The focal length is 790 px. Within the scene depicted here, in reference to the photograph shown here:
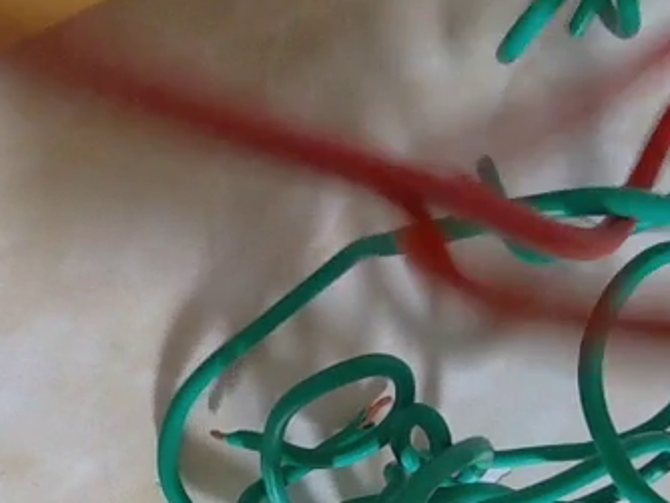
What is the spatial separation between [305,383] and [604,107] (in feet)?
0.26

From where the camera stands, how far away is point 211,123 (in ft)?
0.42

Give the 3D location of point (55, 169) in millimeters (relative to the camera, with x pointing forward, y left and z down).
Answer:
(120, 43, -13)

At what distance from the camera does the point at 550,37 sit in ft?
0.50

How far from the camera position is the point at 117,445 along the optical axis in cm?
11.2

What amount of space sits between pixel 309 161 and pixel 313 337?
0.096 feet

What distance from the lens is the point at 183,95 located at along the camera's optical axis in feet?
0.42

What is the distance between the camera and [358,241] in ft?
0.43

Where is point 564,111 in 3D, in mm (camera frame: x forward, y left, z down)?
(149, -42, -25)

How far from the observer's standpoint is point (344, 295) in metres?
0.13

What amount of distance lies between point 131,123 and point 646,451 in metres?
0.10

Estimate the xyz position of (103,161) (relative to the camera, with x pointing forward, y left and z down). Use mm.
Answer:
(122, 36, -14)

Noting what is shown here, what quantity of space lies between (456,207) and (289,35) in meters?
0.04

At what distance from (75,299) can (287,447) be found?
3.9 centimetres

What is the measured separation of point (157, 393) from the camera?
0.380ft

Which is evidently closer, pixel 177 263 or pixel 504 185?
pixel 177 263

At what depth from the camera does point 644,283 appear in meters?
0.14

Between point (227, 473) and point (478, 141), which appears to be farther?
point (478, 141)

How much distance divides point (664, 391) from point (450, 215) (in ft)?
0.16

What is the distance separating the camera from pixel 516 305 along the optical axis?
0.14 m

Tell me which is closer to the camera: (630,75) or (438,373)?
(438,373)
